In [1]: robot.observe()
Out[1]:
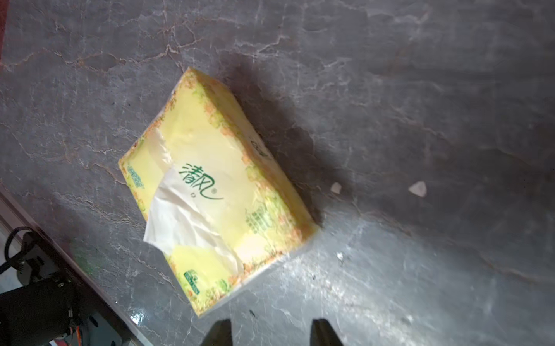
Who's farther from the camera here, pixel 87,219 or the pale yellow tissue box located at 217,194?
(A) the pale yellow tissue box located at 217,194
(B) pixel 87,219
B
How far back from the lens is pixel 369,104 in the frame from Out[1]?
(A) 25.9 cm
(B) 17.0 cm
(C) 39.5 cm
B
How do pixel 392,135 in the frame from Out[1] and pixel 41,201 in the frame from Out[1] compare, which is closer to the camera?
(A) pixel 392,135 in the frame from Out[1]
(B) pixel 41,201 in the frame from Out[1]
A
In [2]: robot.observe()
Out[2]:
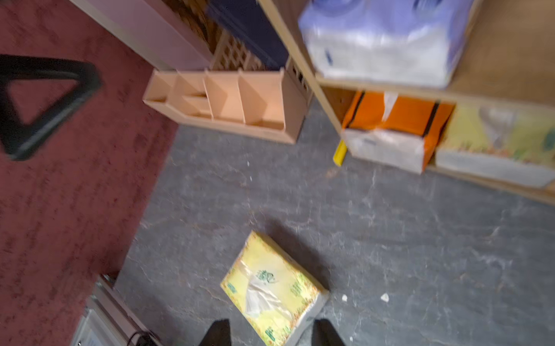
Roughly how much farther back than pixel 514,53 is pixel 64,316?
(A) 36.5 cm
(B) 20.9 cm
A
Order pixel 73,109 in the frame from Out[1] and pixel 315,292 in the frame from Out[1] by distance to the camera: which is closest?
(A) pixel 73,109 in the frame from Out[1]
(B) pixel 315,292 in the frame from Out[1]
B
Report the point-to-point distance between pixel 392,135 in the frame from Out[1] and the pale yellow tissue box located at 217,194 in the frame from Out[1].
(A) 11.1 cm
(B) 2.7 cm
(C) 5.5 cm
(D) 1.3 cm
A
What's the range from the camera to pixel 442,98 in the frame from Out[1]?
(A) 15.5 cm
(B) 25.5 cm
A
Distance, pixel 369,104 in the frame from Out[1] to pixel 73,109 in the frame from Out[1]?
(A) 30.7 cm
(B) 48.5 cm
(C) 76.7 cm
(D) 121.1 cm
A
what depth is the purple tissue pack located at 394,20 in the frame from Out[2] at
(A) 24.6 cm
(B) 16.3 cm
B
